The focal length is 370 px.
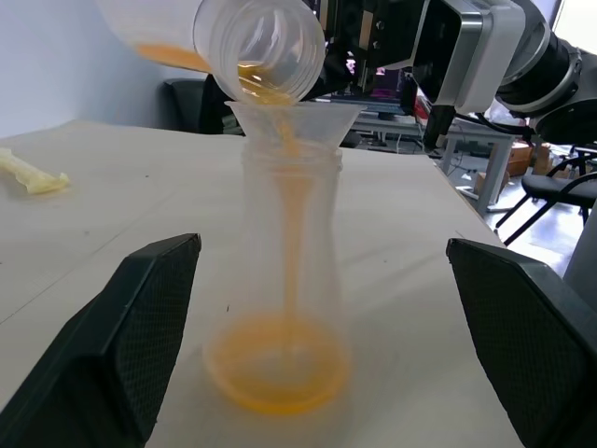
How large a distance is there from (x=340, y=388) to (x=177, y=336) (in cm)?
14.3

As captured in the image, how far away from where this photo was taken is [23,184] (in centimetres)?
42.8

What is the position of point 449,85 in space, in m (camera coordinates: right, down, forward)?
(0.069, -0.065, 0.167)

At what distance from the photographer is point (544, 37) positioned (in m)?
0.246

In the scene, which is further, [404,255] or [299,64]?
[404,255]

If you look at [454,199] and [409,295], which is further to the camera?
[454,199]

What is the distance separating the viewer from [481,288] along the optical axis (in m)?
0.083

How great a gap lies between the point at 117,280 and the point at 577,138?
1.189 feet

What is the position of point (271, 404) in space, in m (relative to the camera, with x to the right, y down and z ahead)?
(-0.013, 0.091, 0.185)

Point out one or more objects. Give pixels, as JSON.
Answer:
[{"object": "funnel", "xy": [293, 119]}, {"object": "bottle", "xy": [284, 309]}]

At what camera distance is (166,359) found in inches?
2.89

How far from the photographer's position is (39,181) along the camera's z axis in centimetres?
42.5

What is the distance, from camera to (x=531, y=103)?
0.285 metres

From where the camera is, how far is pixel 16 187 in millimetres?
423

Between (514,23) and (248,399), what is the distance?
0.690ft

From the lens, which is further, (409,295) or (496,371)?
(409,295)

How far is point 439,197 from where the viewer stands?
1.711ft

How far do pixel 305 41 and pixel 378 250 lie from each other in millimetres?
229
